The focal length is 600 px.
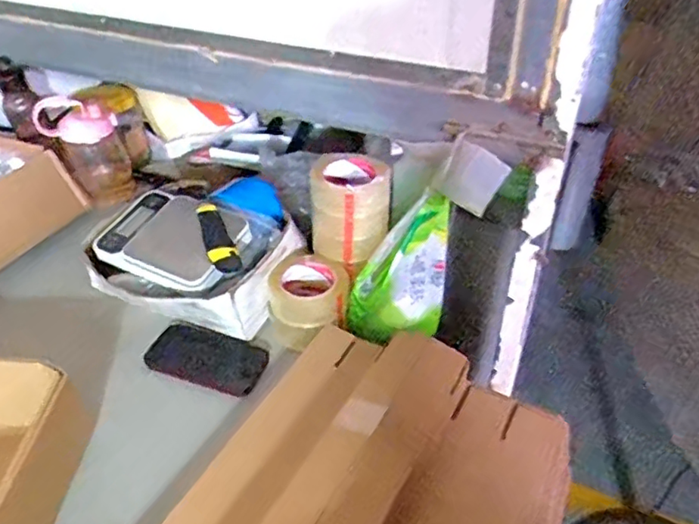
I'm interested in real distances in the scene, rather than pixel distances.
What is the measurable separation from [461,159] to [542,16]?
201 millimetres

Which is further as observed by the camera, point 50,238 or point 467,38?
point 50,238

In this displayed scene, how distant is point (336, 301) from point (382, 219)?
0.144m

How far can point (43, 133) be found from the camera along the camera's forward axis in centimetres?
109.8

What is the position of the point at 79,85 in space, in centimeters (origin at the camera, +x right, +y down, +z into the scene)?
(-54.7, -35.6, 122.1)

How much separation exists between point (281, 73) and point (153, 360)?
44.3 cm

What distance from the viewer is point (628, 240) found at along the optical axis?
0.792 m

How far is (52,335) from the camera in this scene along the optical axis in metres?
0.944

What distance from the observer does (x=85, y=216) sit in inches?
43.69

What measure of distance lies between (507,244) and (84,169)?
79.3cm

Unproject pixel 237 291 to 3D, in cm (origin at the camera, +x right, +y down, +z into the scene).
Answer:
(-15.5, 4.0, 83.0)

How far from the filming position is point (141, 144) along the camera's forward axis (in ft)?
4.404

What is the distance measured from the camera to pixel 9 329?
0.937m

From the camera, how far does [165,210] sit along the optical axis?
0.938 metres

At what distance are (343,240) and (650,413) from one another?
0.515m

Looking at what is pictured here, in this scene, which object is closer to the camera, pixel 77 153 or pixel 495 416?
pixel 495 416

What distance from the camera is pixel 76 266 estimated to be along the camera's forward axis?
39.66 inches

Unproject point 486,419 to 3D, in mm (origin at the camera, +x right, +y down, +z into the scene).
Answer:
(170, 194, 748)

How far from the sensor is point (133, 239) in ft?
2.938

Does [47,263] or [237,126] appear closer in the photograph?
[47,263]

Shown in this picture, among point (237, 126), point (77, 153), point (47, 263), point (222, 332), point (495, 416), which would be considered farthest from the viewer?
point (237, 126)

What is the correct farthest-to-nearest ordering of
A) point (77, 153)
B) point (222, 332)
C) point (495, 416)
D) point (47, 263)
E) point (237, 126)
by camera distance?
point (237, 126) → point (77, 153) → point (47, 263) → point (222, 332) → point (495, 416)

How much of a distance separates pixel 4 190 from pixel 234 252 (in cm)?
44.5
